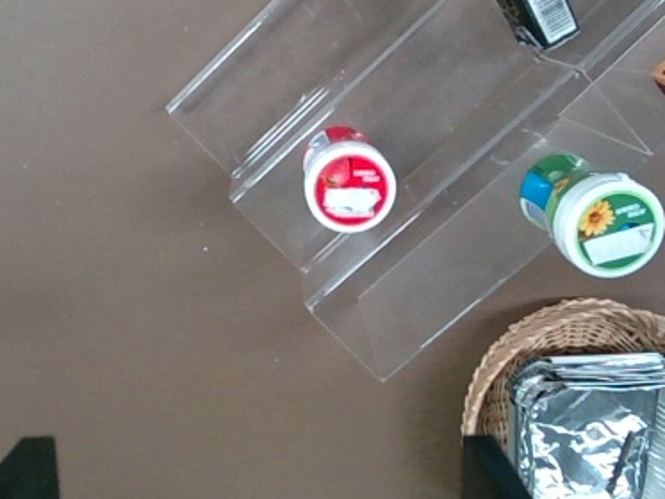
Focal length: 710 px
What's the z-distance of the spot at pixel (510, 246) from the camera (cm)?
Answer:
56.8 cm
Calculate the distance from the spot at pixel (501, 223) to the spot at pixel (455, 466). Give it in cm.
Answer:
25.8 cm
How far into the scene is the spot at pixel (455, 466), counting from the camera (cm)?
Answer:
69.6 cm
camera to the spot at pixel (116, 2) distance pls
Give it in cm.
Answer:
52.8 cm
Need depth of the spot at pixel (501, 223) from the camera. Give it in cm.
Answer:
57.4 cm
